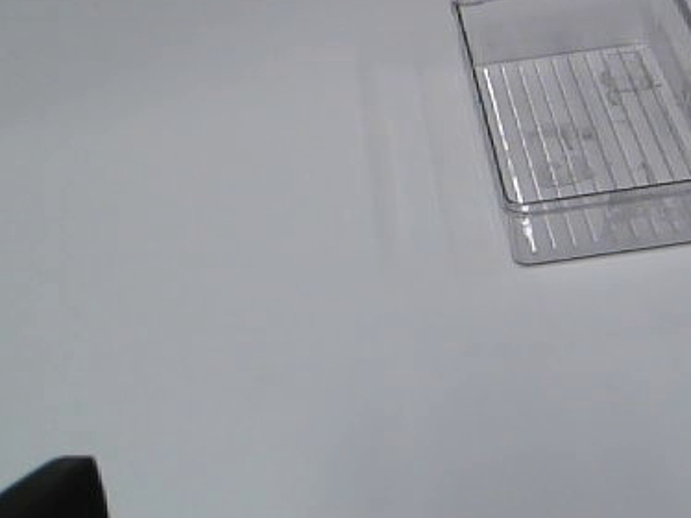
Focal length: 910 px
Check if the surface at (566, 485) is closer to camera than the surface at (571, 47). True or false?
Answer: true
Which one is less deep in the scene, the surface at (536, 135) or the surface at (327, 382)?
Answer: The closer one is the surface at (327, 382).
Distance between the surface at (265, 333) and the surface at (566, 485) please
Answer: Best guess: 16.5 cm.
